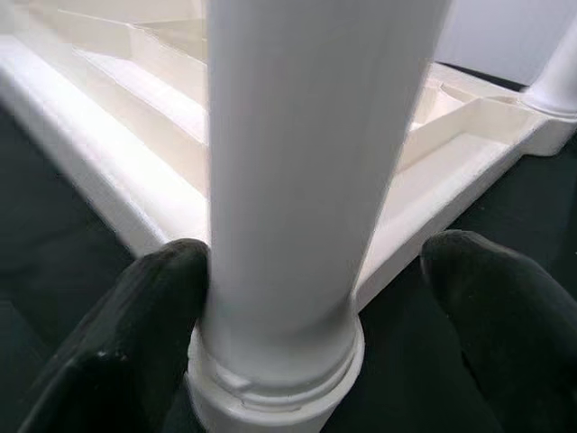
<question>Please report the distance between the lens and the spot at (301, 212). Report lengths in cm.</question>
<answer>6.4 centimetres</answer>
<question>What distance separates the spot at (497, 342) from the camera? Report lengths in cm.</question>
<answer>6.7 centimetres</answer>
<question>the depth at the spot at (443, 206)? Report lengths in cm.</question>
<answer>18.0 centimetres</answer>
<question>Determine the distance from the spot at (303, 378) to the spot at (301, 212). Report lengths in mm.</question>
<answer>45 millimetres</answer>
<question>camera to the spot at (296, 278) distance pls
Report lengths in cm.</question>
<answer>7.2 centimetres</answer>
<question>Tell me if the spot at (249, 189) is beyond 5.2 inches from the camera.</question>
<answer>no</answer>
